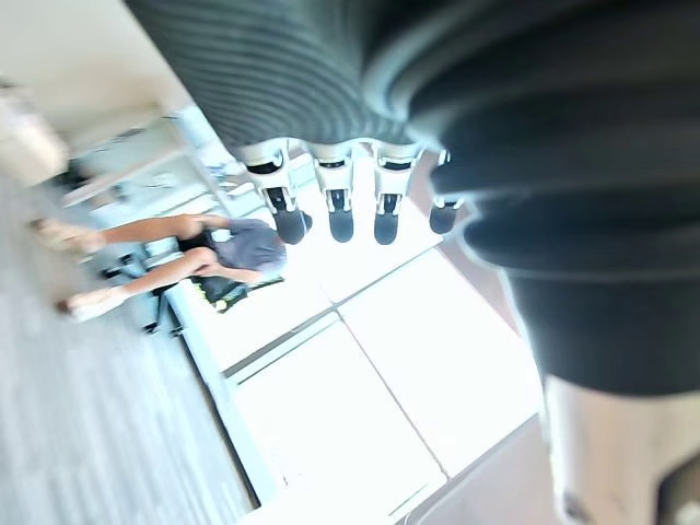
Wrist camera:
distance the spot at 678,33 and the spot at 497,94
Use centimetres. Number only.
2.3
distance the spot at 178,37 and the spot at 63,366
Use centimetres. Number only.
148.0
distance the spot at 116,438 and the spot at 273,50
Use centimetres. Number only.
151.8
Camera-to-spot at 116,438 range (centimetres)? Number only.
116.7
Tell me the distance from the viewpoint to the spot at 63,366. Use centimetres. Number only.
112.4
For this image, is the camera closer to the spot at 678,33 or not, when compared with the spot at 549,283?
yep
